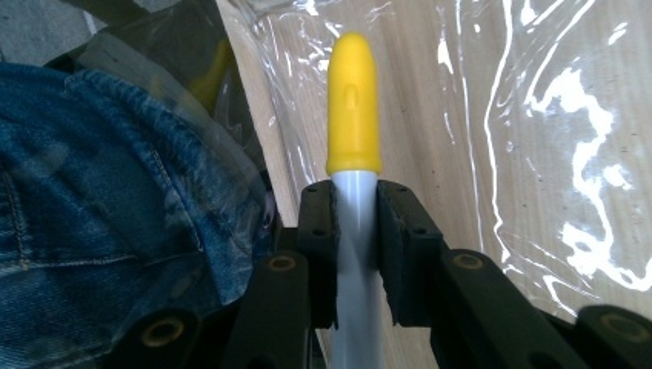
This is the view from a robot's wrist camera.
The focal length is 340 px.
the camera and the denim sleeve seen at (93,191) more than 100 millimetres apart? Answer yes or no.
yes

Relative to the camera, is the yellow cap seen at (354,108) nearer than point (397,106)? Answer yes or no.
yes

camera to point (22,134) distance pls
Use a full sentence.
Point (22,134) sits 19 centimetres from the camera.

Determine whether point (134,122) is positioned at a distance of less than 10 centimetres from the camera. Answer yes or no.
no

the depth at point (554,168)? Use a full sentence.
The depth of point (554,168) is 17 centimetres.

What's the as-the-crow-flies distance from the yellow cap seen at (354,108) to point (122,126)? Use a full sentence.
A string stretched from the yellow cap seen at (354,108) to point (122,126) would measure 19 centimetres.

